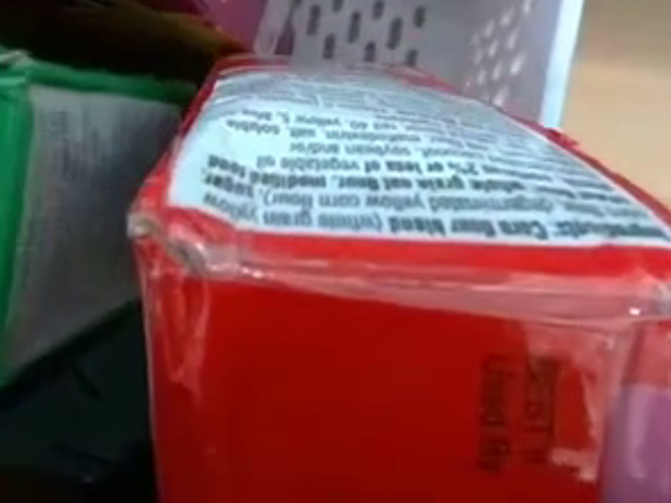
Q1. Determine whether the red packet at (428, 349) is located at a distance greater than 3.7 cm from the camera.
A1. yes

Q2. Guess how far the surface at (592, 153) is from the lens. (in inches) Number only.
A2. 7.7

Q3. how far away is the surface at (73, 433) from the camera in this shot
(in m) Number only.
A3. 0.063

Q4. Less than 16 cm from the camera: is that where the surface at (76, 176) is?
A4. yes

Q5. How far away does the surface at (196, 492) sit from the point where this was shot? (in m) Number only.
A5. 0.057

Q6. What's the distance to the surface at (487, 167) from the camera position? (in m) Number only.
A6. 0.074

